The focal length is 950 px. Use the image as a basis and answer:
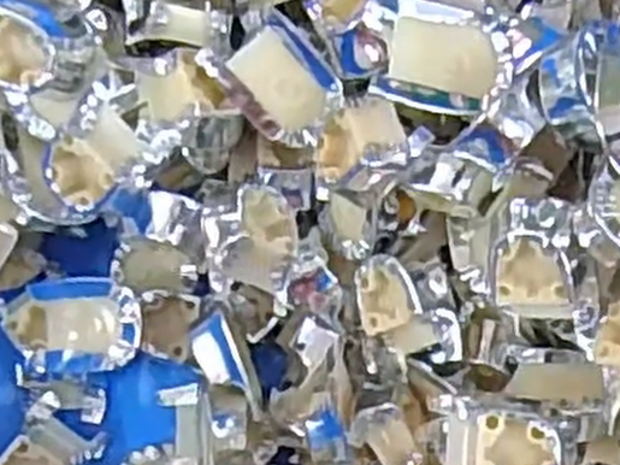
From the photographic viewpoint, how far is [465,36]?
345 millimetres

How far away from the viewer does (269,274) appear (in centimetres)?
38.2

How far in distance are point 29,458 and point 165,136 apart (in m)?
0.17

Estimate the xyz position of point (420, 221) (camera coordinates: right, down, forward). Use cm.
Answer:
(4.7, -0.5, 39.8)

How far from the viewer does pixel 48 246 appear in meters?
0.46

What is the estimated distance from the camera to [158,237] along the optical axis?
386 mm

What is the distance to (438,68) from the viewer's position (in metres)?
0.34

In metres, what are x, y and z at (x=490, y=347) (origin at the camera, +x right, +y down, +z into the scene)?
(0.077, 0.049, 0.395)

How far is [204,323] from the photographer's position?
405mm

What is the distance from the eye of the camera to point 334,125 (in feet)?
1.21

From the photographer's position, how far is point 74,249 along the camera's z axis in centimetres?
46.6

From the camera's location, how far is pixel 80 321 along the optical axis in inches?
16.83

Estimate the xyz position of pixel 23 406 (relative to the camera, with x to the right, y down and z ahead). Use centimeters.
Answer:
(-13.0, 8.0, 45.5)
